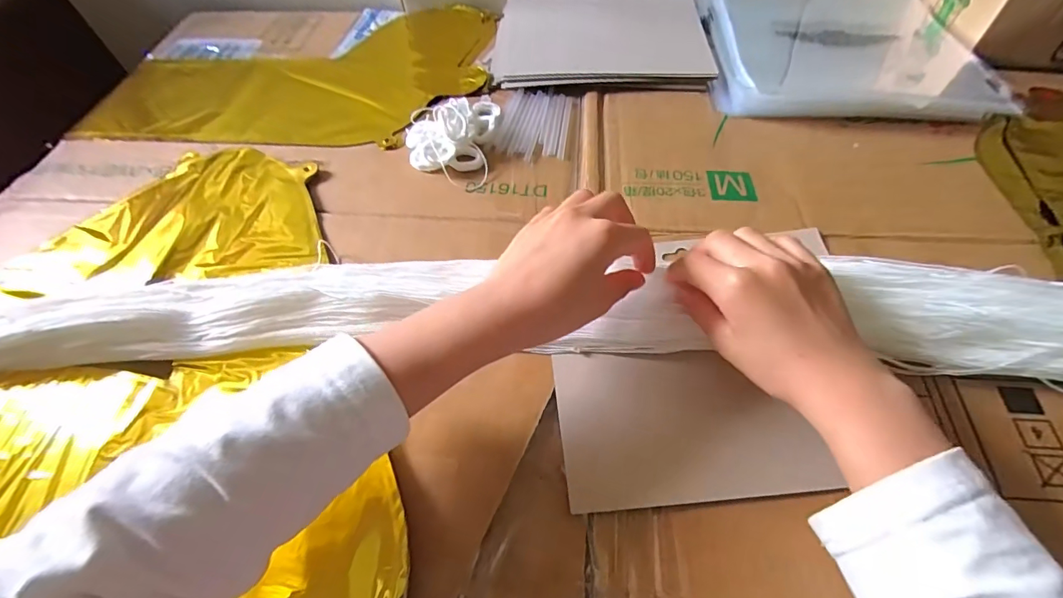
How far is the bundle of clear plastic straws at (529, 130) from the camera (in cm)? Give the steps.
Opposite edges: (498, 128), (570, 127)
Physical span ≈ 6.3 cm
Span in the image = √((570 - 498)² + (128 - 127)²) = 72 px
Focal length ≈ 460 px
Depth = focal length × physical span / span in the image = 460 × 6.3 / 72 = 40.2 cm
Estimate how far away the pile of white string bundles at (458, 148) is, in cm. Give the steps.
Opposite edges: (404, 136), (494, 136)
Physical span ≈ 7.3 cm
Span in the image = 494 - 404 = 90 px
Depth = focal length × physical span / span in the image = 460 × 7.3 / 90 = 37.3 cm
